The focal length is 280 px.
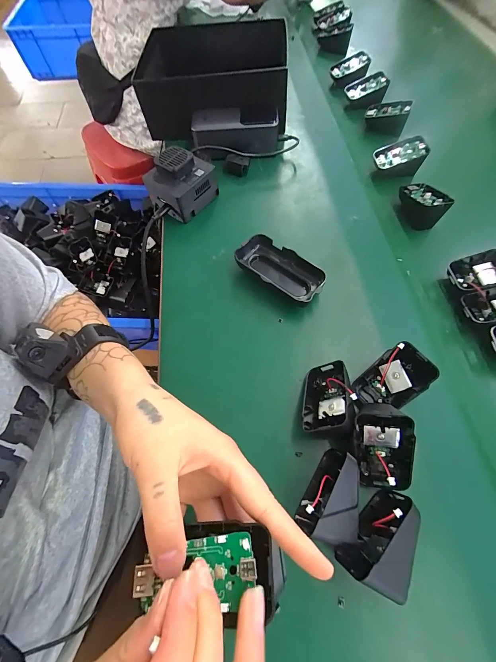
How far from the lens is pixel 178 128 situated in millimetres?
470

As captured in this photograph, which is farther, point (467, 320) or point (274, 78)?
point (274, 78)

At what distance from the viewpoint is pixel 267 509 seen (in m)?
0.163

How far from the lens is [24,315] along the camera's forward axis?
26.3cm

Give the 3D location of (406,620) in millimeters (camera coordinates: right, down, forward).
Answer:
(121, 220, 217)

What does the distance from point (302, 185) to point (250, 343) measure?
27.3 cm

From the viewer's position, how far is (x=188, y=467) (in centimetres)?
17.8

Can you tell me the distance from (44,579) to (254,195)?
505 mm

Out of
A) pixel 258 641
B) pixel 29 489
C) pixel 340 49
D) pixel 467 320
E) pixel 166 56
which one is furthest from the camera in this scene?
pixel 340 49

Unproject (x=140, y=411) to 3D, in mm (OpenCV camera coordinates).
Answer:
(-68, 51, 182)

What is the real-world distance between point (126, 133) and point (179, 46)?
413 mm

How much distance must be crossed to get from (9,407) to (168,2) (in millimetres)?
923

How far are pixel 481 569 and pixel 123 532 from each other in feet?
1.085

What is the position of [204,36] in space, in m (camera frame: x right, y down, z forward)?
(-0.078, -0.523, 0.506)

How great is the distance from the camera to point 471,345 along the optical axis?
0.319 meters

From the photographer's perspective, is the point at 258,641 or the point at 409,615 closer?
the point at 258,641

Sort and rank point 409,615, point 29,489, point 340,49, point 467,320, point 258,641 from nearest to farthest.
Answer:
point 258,641
point 409,615
point 29,489
point 467,320
point 340,49

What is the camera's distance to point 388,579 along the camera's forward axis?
197 mm

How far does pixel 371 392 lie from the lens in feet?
0.927

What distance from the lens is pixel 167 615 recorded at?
0.120m

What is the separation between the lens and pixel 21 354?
0.211 meters

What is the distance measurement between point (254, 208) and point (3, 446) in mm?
390
